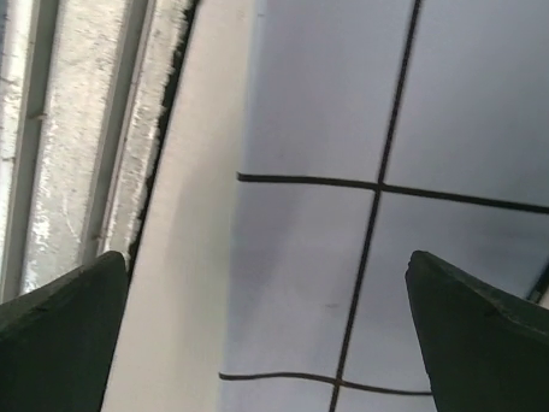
Depth reading at point column 453, row 35?
Answer: 14.3 cm.
Depth reading at point column 332, row 219?
Answer: 16.7 cm.
Depth reading at point column 401, row 169?
Answer: 15.9 cm.
Depth reading at point column 98, row 70?
Answer: 15.8 cm.
Depth reading at point column 127, row 16?
Answer: 15.1 cm.
Depth reading at point column 406, row 62?
Answer: 14.7 cm.
